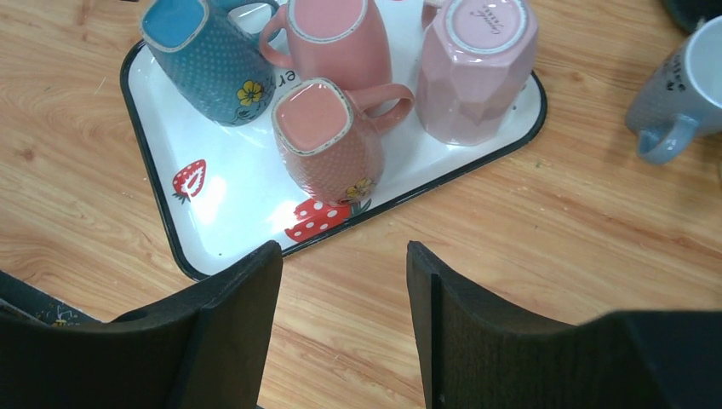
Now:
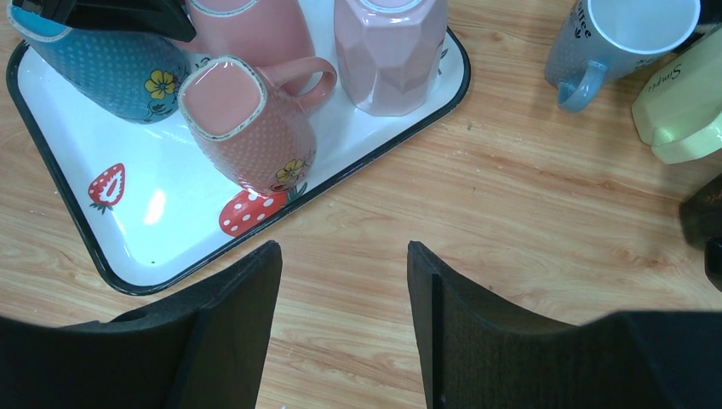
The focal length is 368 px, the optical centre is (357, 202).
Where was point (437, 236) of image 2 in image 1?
[492, 269]
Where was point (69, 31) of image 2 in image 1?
[186, 43]
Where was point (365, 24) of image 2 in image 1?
[454, 62]
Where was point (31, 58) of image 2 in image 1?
[143, 58]
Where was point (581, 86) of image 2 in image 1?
[668, 140]
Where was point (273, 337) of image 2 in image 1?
[321, 343]
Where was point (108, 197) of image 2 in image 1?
[188, 189]
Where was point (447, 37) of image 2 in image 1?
[529, 77]
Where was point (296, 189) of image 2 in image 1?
[360, 205]
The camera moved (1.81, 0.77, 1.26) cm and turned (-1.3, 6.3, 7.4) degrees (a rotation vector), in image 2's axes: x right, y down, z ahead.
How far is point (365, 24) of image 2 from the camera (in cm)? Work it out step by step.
Match in image 1: (454, 62)
Lens distortion: small
With the camera's turn undone = (454, 62) rotated by (1.3, -6.3, -7.4) degrees = (394, 47)
Disparity in x = 394 − 365 = 29 px
Pixels from centre = 394 − 357 = 37 px
Depth = (focal length × move right − pixels from centre × move ahead) ÷ disparity = (368 × 1.81 − 37 × 1.26) ÷ 29 = (666.08 − 46.62) ÷ 29 = 619.46 ÷ 29 = 21.4 cm
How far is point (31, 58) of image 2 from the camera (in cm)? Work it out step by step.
Match in image 1: (143, 58)
Lens distortion: small
With the camera's turn undone = (143, 58) rotated by (1.3, -6.3, -7.4) degrees = (63, 71)
Disparity in x = 63 − 31 = 32 px
Pixels from centre = 63 − 357 = -294 px
Depth = (focal length × move right − pixels from centre × move ahead) ÷ disparity = (368 × 1.81 − (-294) × 1.26) ÷ 32 = (666.08 − (-370.44)) ÷ 32 = 1036.52 ÷ 32 = 32.4 cm
